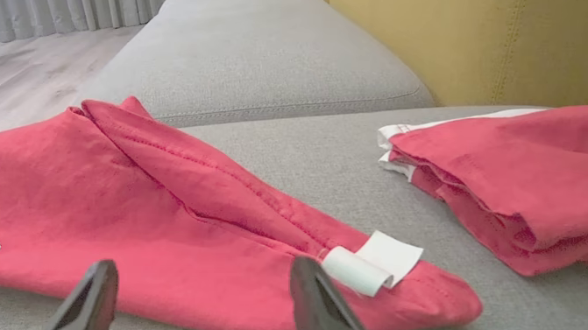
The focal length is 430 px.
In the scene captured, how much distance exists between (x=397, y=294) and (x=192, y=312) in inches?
3.55

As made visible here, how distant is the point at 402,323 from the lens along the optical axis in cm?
18.5

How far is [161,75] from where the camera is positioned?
671mm

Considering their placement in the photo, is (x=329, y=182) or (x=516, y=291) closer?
(x=516, y=291)

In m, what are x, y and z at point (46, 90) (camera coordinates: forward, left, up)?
(1.972, 1.185, 0.379)

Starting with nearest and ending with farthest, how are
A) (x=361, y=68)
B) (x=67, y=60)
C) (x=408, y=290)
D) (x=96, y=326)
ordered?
(x=96, y=326) < (x=408, y=290) < (x=361, y=68) < (x=67, y=60)

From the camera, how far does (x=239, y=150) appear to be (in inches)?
14.17

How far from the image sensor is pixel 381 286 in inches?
7.59

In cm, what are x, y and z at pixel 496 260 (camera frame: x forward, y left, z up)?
(24.2, -10.3, -5.0)

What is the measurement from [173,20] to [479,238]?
1004mm

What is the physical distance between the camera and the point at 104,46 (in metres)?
2.807

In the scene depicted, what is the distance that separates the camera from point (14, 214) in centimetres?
21.9

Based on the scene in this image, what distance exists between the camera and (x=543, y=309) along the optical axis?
0.700 feet

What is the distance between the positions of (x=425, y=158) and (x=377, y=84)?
0.378m

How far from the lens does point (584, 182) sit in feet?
0.808

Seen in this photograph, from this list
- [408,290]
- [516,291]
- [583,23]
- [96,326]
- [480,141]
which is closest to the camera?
[96,326]

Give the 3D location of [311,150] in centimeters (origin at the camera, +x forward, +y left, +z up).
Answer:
(36.0, -1.3, 1.0)

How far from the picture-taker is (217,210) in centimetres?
22.6

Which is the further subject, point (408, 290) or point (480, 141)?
point (480, 141)

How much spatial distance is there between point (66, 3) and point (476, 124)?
151.79 inches

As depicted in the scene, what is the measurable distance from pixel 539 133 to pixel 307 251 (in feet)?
0.525

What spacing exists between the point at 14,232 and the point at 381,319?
19.5 centimetres

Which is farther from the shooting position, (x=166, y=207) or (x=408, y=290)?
(x=166, y=207)
